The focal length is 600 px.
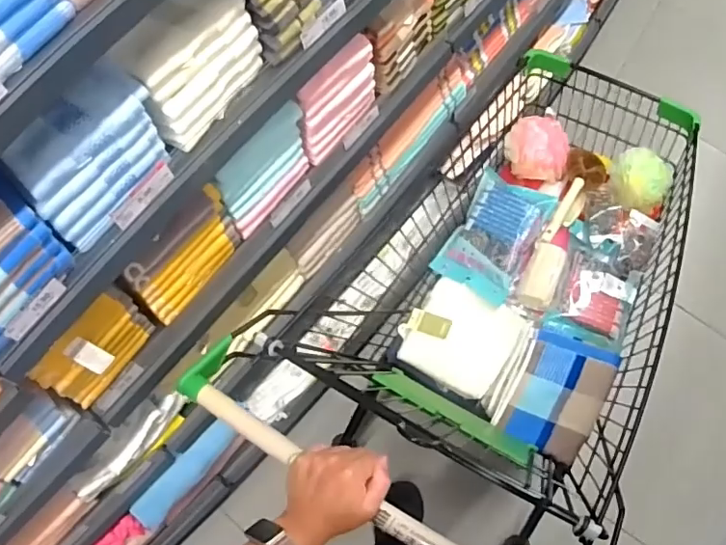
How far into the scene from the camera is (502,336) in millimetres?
1098

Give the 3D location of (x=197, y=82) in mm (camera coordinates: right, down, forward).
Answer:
(-220, -257, 753)

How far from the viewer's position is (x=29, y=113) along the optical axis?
1.862ft

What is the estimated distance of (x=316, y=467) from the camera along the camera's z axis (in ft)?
1.946

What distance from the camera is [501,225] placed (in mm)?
1102

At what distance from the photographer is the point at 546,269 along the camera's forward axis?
103.1 centimetres

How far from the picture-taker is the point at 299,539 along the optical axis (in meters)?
0.546

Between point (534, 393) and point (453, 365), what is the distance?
0.171m

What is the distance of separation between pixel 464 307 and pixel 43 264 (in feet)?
2.391

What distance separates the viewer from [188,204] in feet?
2.786

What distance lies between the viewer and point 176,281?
0.961m

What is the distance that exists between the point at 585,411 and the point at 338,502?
557mm

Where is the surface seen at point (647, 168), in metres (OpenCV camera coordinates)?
(0.568, -0.189, 1.066)

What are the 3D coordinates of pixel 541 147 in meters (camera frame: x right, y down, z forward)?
(0.354, -0.235, 1.109)

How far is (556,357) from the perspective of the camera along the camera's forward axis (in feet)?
3.226

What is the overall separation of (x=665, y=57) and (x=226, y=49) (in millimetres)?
1938
